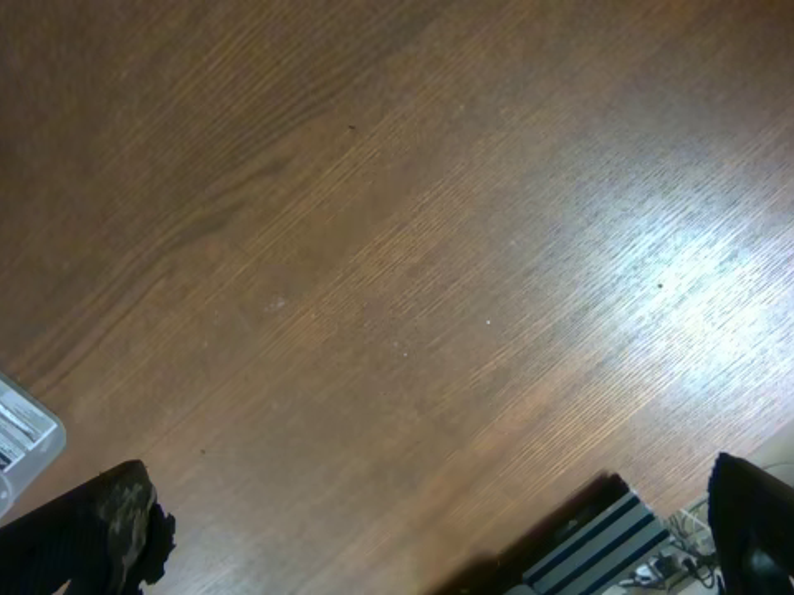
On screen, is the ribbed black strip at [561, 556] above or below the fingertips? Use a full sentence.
In the picture, the ribbed black strip at [561, 556] is below the fingertips.
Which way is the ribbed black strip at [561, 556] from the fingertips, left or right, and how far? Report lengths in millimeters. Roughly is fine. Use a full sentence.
The off-center distance of the ribbed black strip at [561, 556] from the gripper centerline is 109mm to the right.
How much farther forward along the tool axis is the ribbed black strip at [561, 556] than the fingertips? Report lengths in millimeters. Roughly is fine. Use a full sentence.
Moving straight along its axis, the tool tip reaches the level of the ribbed black strip at [561, 556] after 208mm.
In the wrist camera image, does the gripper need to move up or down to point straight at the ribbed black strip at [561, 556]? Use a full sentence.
For pointing at the ribbed black strip at [561, 556], the required shift in the wrist image is down.
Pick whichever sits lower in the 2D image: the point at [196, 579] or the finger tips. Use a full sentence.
In the 2D image, the point at [196, 579] appears lower than the finger tips.
